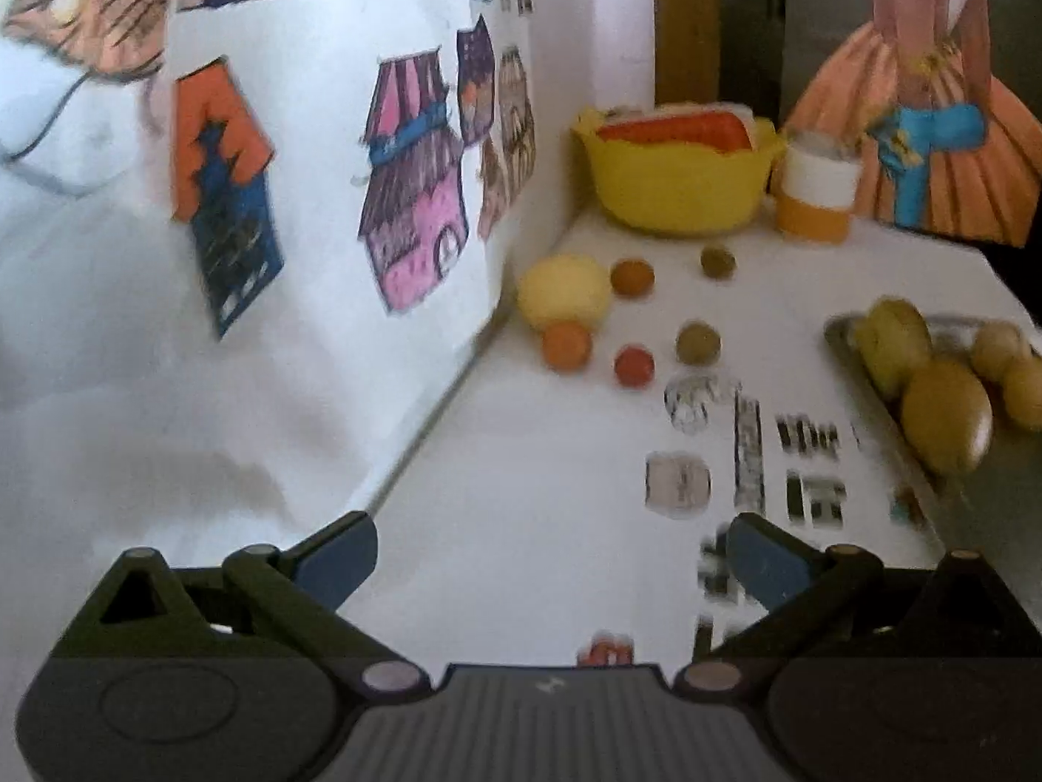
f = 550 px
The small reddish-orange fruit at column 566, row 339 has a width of 0.030m.
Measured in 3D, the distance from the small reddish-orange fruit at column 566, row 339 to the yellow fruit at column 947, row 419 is 0.224m.
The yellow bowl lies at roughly 0.442m from the camera.
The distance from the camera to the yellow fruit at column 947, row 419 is 0.231m.
